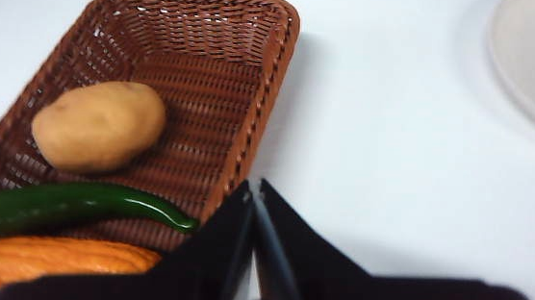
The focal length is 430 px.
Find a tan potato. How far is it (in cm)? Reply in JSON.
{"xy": [99, 125], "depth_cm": 29.7}
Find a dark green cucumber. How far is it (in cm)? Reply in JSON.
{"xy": [54, 207], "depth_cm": 28.4}
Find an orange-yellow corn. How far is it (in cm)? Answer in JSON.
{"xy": [60, 258], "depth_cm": 25.2}
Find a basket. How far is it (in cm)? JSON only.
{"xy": [218, 40], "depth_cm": 38.8}
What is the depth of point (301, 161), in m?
0.338
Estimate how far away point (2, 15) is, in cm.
51.4
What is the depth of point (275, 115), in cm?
36.8
